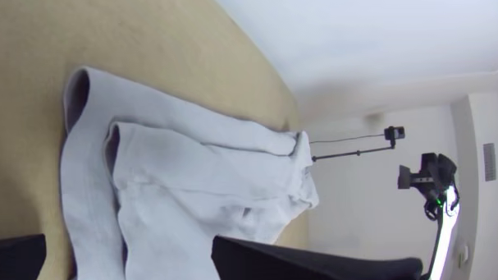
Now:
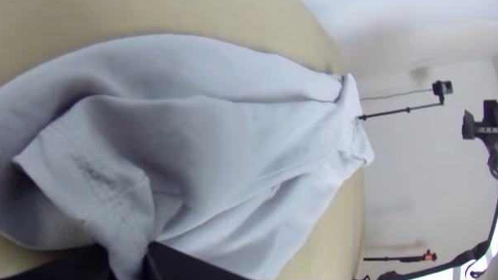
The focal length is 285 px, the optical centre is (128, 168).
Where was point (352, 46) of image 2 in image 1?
[308, 96]
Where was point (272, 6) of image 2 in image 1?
[243, 75]
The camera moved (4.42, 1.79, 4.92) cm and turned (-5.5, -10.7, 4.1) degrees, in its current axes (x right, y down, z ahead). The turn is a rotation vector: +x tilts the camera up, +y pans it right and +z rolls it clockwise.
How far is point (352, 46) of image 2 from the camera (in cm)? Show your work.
Match in image 1: (308, 96)
Lens distortion: too large to triangulate
Estimated depth ≈ 75.3 cm
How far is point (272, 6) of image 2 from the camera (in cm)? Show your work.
Match in image 1: (243, 75)
Lens distortion: too large to triangulate
Estimated depth ≈ 27.9 cm
